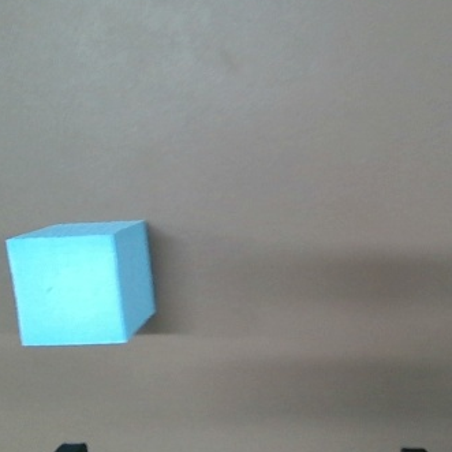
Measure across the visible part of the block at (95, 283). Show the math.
Actual size ≈ 8.0 cm
Opposite edges: (13, 292), (152, 277)
Size in the image = √((152 - 13)² + (292 - 277)²) = 140 px
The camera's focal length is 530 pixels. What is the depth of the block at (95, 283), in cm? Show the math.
Distance from the camera = focal length · actual size / size in the image = 530 · 8.0 / 140 = 30.3 cm
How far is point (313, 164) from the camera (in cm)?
32.6
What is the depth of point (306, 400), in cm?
35.9
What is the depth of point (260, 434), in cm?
36.6
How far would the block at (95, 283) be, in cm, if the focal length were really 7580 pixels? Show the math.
Distance from the camera = focal length · actual size / size in the image = 7580 · 8.0 / 140 = 433.1 cm
